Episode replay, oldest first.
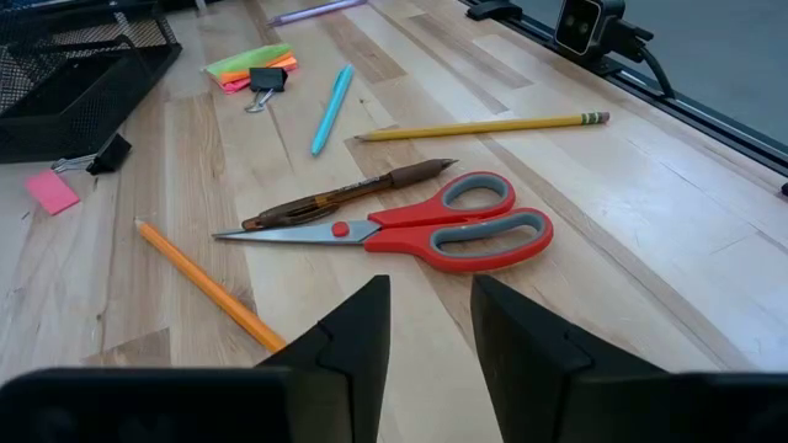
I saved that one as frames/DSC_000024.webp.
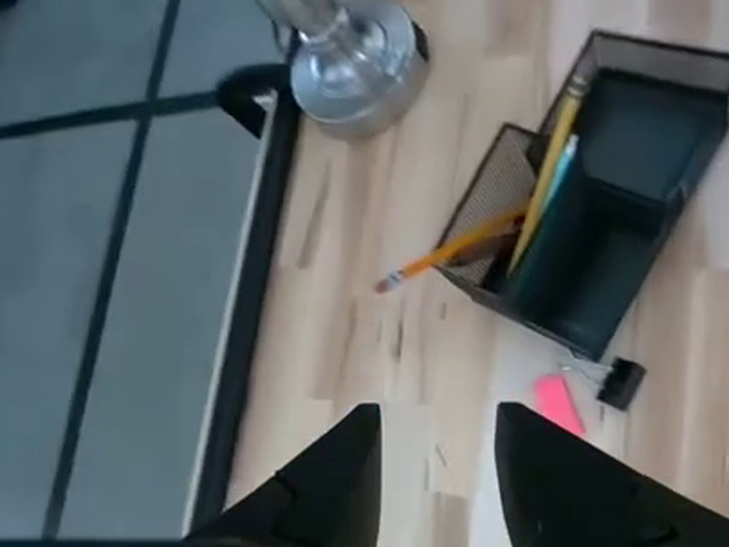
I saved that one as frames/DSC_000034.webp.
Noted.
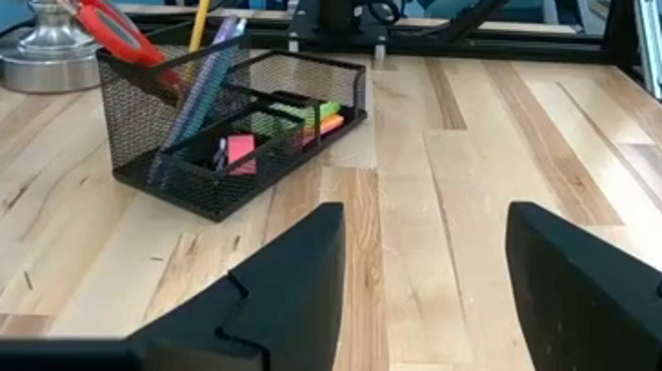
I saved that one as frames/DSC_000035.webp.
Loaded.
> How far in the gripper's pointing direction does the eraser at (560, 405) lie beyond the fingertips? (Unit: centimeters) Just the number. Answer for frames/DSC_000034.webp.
27.0
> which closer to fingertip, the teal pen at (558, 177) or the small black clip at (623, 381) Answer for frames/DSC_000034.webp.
teal pen
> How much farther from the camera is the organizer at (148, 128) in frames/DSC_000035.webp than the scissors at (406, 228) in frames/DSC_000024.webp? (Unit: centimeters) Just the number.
19.7
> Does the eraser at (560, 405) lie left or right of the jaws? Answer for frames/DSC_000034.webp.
right
